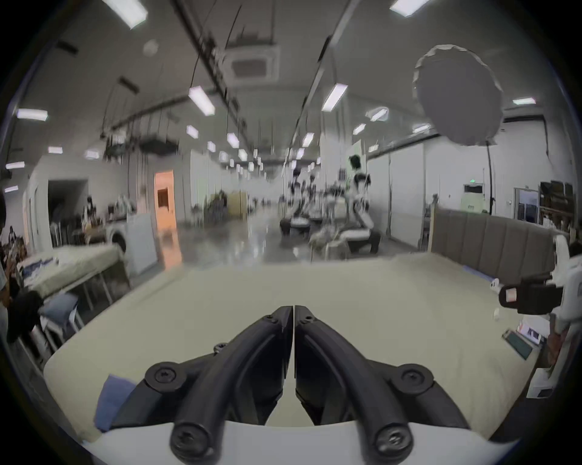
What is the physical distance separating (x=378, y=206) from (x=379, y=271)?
10.696 ft

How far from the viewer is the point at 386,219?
11.215 ft

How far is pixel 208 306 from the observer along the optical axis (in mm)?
629

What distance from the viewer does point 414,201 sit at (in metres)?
2.481

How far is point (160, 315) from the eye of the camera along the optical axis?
0.513 m

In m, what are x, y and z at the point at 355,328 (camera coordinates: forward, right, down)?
(0.492, 0.213, 0.316)

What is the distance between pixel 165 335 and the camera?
0.412 m

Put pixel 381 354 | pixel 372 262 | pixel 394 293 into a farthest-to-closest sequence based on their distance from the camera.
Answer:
pixel 372 262 → pixel 394 293 → pixel 381 354

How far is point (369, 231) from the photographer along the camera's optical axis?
258.1 cm

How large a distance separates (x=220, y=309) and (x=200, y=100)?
4.377m

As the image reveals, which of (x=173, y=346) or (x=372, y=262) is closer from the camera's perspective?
(x=173, y=346)

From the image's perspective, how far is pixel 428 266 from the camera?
0.920 meters

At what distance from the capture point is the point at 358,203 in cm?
242.7

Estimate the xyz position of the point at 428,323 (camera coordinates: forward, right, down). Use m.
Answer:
(0.425, 0.487, 0.321)

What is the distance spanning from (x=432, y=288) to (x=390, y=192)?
3096 millimetres

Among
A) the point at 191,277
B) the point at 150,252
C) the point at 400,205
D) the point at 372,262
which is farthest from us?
the point at 400,205

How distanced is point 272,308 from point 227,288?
298 millimetres

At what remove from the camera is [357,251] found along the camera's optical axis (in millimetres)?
2519

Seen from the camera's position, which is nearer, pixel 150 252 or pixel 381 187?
pixel 150 252

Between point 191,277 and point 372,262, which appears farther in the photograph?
point 372,262

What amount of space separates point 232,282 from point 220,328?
39.1 cm

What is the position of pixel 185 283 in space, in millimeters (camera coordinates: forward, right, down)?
(829, -601, 284)

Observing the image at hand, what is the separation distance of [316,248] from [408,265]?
0.873m
